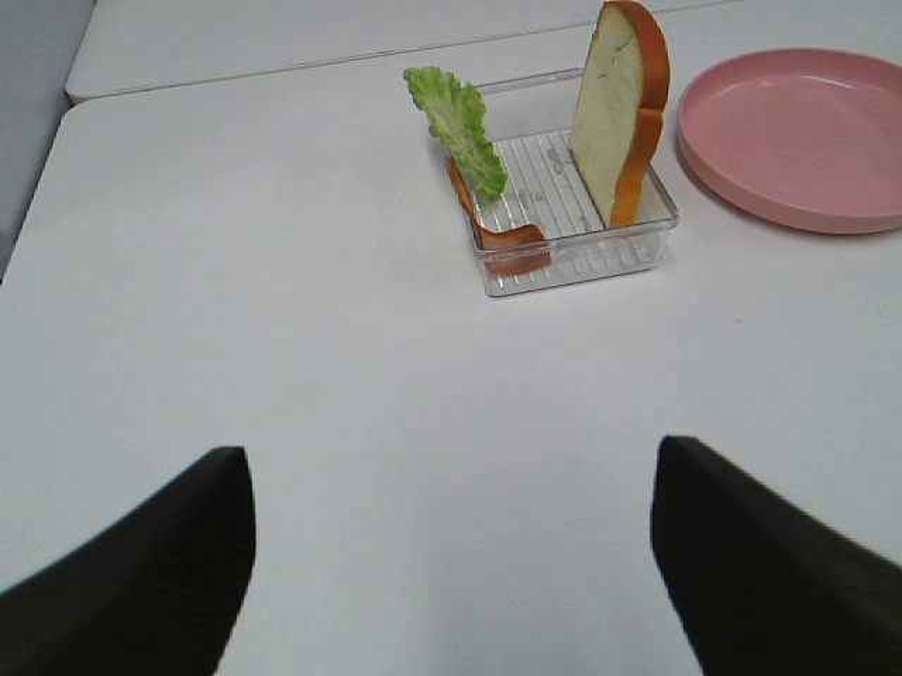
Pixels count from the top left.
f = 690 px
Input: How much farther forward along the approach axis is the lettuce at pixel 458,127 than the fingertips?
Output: 44.7 cm
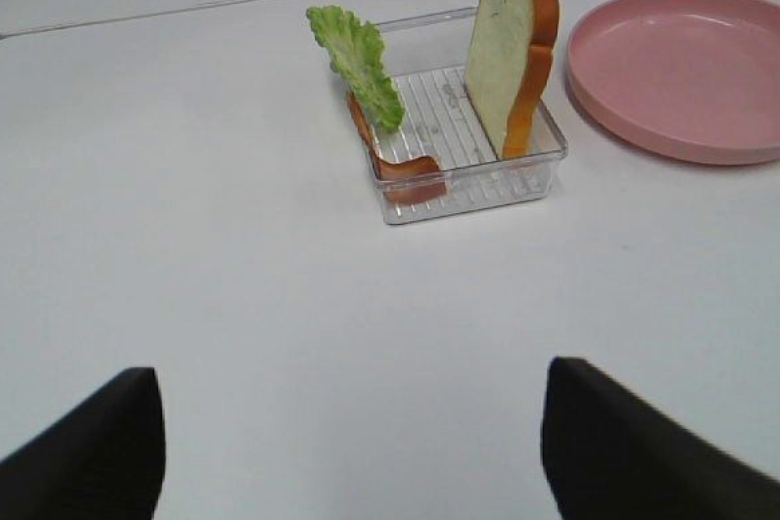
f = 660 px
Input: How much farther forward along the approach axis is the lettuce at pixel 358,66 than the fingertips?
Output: 44.3 cm
